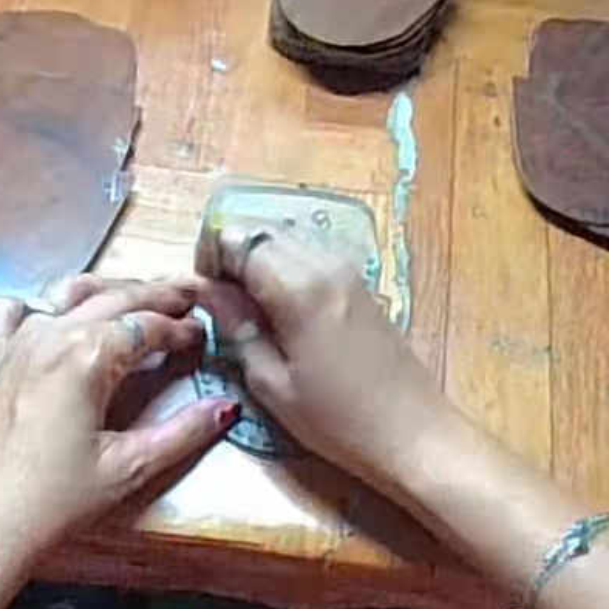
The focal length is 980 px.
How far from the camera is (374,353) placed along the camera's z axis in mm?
388

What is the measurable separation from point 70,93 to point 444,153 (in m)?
0.20

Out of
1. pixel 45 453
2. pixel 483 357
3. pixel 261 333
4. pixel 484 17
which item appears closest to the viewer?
pixel 45 453

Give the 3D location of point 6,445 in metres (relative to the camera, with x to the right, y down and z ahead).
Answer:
(-0.109, 0.052, 0.351)

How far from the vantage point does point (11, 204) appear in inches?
18.56

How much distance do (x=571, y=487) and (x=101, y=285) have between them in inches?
8.68

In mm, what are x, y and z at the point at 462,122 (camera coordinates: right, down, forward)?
(87, -100, 560)

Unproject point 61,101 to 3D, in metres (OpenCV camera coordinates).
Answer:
(-0.128, -0.106, 0.516)

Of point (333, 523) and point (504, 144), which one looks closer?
point (333, 523)

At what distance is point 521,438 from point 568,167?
168 millimetres

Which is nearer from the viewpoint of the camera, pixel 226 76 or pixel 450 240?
pixel 450 240

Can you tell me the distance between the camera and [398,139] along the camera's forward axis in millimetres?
545

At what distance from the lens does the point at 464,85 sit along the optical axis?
579mm

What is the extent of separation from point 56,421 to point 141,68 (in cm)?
26.3

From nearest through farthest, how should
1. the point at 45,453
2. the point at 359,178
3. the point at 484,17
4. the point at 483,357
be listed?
1. the point at 45,453
2. the point at 483,357
3. the point at 359,178
4. the point at 484,17

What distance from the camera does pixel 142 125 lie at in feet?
1.73

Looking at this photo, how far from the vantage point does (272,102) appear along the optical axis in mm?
555

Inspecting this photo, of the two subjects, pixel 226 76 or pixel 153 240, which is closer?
pixel 153 240

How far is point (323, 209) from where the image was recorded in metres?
0.50

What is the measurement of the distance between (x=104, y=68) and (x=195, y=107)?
2.17 inches

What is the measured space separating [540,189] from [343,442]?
0.686 ft

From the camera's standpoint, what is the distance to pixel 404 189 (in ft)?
1.71

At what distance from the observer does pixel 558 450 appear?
43.9 cm
